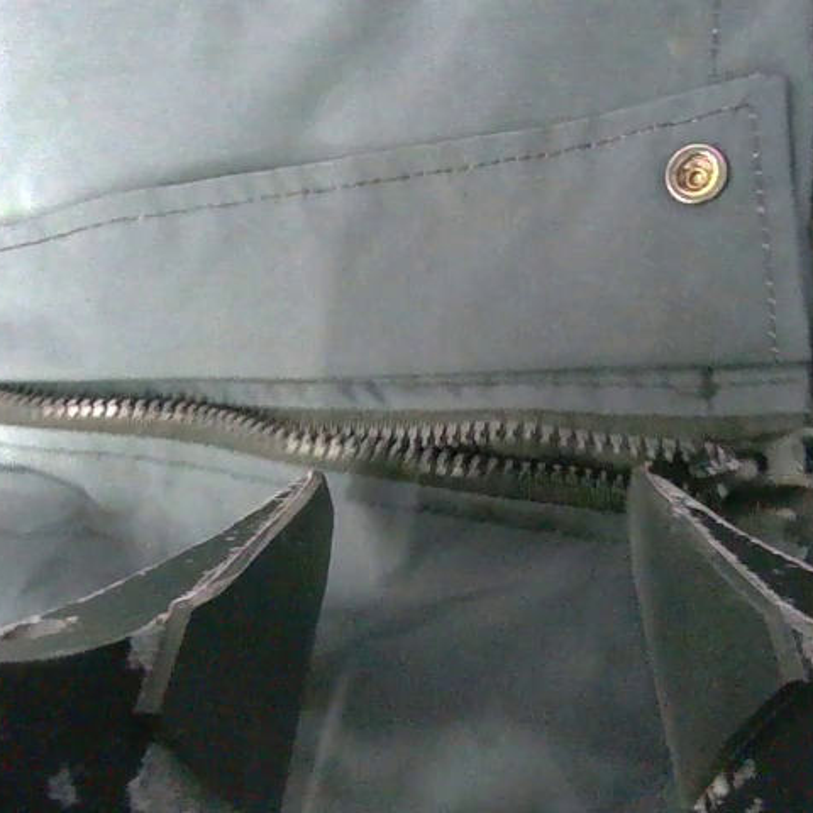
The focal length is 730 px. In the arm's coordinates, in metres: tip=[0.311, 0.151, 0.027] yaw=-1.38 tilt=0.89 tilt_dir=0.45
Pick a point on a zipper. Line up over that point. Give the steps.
Zipper: at (519, 458)
Spot straight below the gripper: (482, 490)
Offset right in the image ≈ 0.007 m
Offset up in the image ≈ 0.007 m
Image right, in the arm's axes = (cos(yaw), sin(yaw)) = (cos(-1.38), sin(-1.38)) = (0.190, -0.982)
Image up, in the arm's axes = (-sin(yaw), cos(yaw)) = (0.982, 0.190)
Move = offset right × image right + offset up × image up = 0.007 × (0.190, -0.982) + 0.007 × (0.982, 0.190) = (0.008, -0.006) m
Target = tip + move = (0.311, 0.151) + (0.008, -0.006) = (0.319, 0.145) m
Length of the move = √(0.008² + (-0.006)²) = 0.010 m
Already lined up (within 0.02 m)? 0.010 < 0.02, so yes
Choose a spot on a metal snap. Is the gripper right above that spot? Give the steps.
Metal snap: at (698, 170)
Spot straight below the gripper: (482, 490)
Offset right in the image ≈ 0.042 m
Offset up in the image ≈ 0.061 m
Image right, in the arm's axes = (cos(yaw), sin(yaw)) = (cos(-1.38), sin(-1.38)) = (0.190, -0.982)
Image up, in the arm's axes = (-sin(yaw), cos(yaw)) = (0.982, 0.190)
Move = offset right × image right + offset up × image up = 0.042 × (0.190, -0.982) + 0.061 × (0.982, 0.190) = (0.068, -0.030) m
Target = tip + move = (0.311, 0.151) + (0.068, -0.030) = (0.379, 0.121) m
Length of the move = √(0.068² + (-0.030)²) = 0.074 m
Lined up (within 0.02 m)? 0.074 ≥ 0.02, so no
